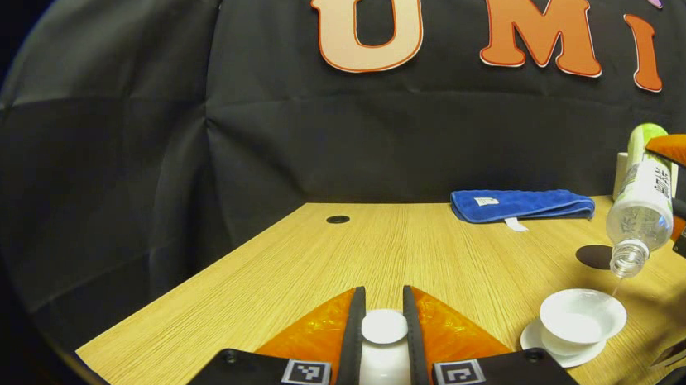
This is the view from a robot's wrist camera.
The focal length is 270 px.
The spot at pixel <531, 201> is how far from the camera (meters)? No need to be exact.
0.53 m
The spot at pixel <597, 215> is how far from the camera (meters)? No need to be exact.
0.42 m
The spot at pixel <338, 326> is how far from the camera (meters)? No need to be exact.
0.11 m
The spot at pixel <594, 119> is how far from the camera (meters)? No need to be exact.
0.44 m
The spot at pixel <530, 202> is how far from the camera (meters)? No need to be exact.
0.53 m
